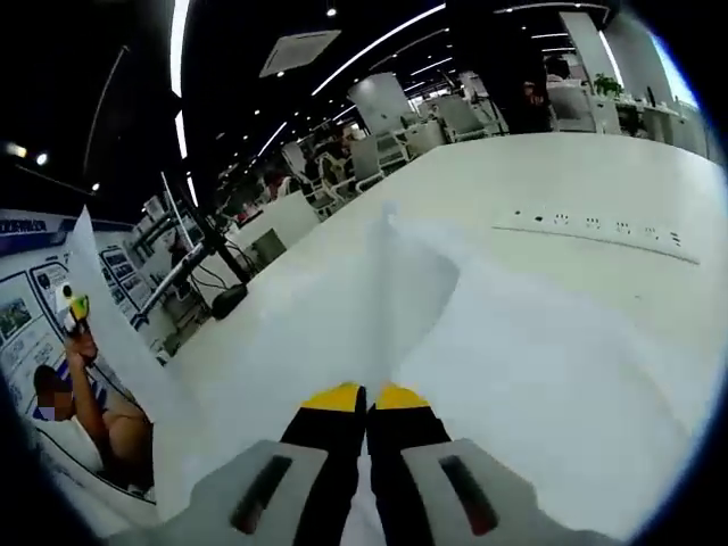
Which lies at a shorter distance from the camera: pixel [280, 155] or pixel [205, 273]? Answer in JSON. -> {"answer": "pixel [205, 273]"}
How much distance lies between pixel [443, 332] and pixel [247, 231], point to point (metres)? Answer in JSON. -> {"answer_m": 1.90}
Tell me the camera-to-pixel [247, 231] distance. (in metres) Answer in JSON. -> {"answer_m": 1.74}
